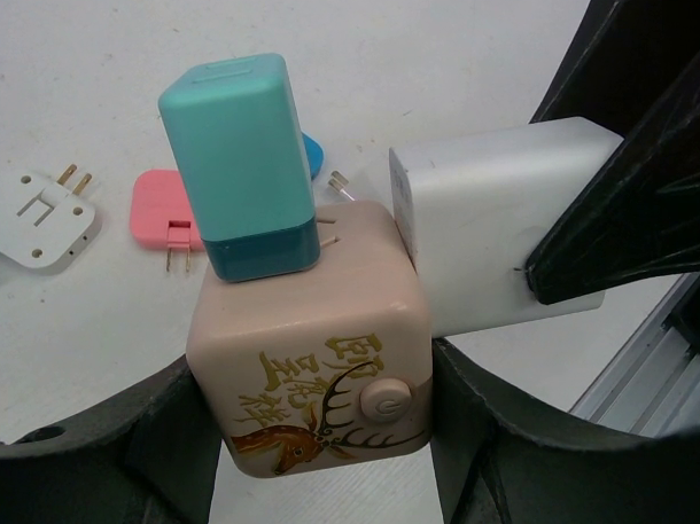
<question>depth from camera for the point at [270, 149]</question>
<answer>9.3 centimetres.</answer>
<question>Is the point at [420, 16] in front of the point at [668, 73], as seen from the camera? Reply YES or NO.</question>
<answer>NO.</answer>
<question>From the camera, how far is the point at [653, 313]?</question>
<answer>38.7 centimetres.</answer>
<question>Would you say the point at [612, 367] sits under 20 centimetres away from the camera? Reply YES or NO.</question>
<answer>NO.</answer>
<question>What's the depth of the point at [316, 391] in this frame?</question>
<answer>10.5 centimetres.</answer>
